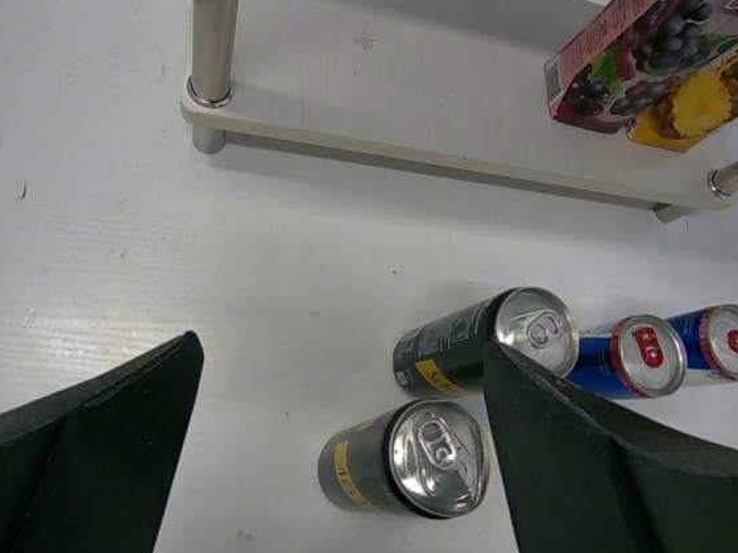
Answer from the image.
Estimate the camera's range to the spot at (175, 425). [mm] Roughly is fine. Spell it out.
One hundred twenty-nine millimetres
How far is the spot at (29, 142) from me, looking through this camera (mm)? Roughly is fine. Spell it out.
Three hundred sixty-eight millimetres
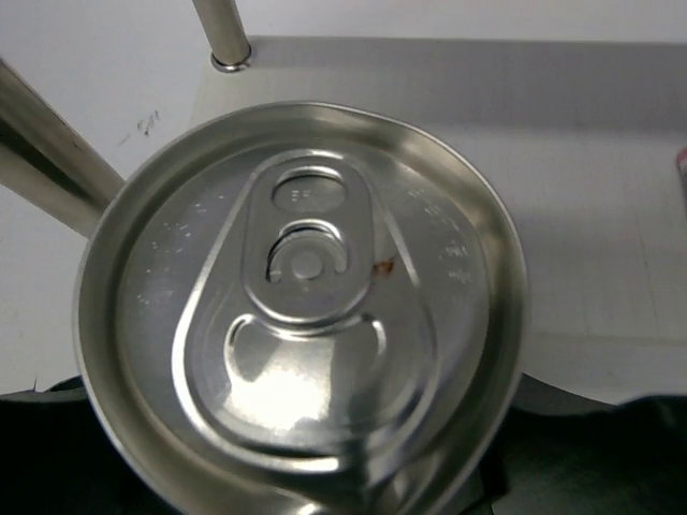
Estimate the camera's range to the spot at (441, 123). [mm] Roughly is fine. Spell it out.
Two hundred fifty-nine millimetres
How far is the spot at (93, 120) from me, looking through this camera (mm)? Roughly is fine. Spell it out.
Three hundred fifty-three millimetres
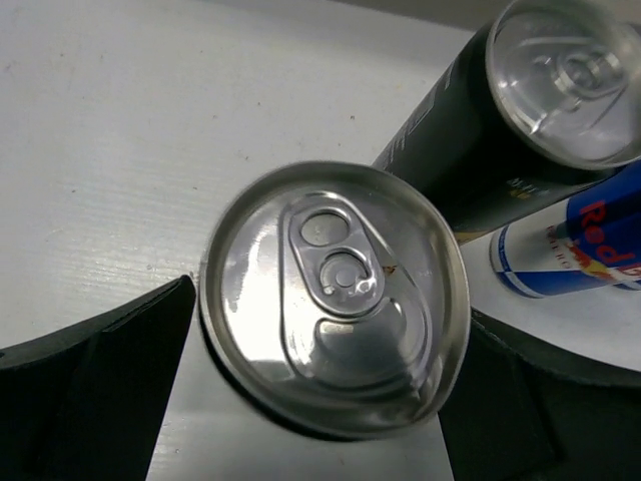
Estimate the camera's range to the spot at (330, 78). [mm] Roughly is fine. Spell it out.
Two hundred sixty-four millimetres
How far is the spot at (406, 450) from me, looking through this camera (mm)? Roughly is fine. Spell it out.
Two hundred nine millimetres
